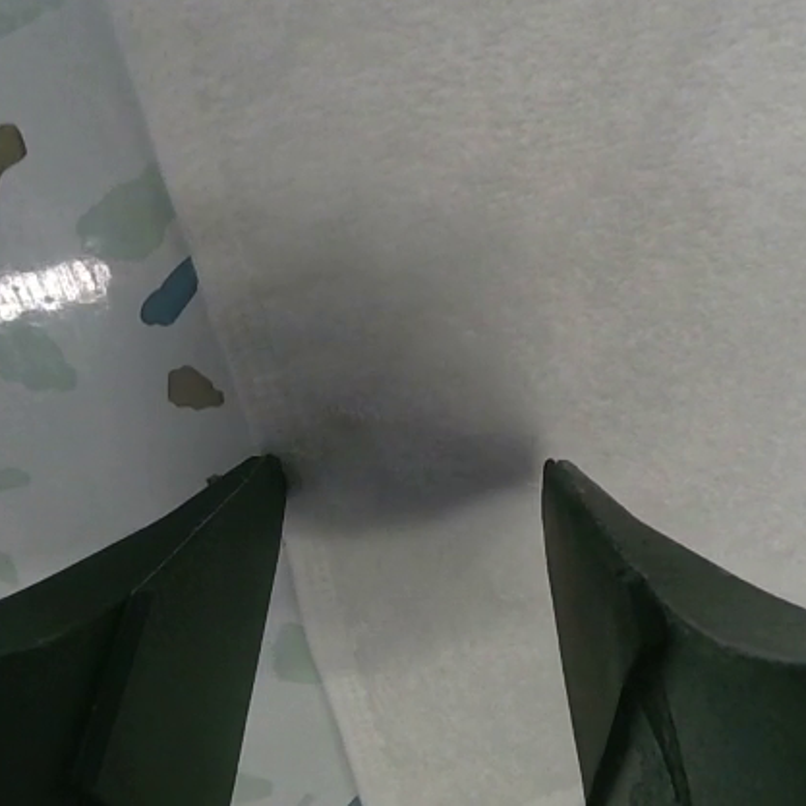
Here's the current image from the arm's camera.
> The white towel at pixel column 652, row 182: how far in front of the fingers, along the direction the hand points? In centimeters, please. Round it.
~4 cm.
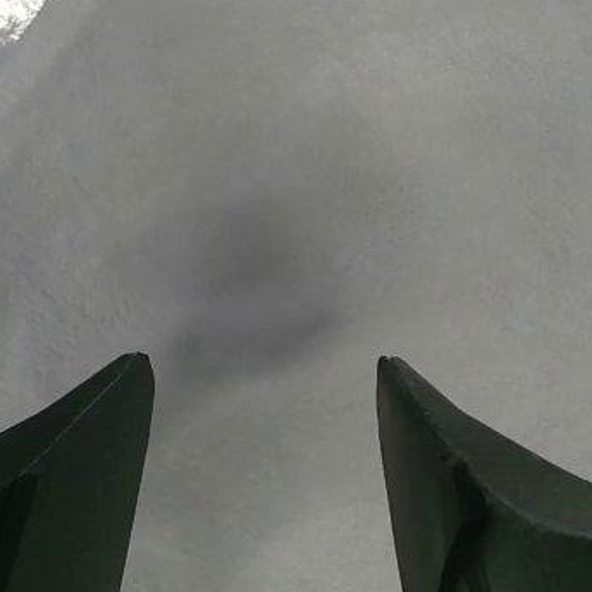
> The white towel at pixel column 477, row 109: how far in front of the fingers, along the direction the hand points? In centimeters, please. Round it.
~6 cm.
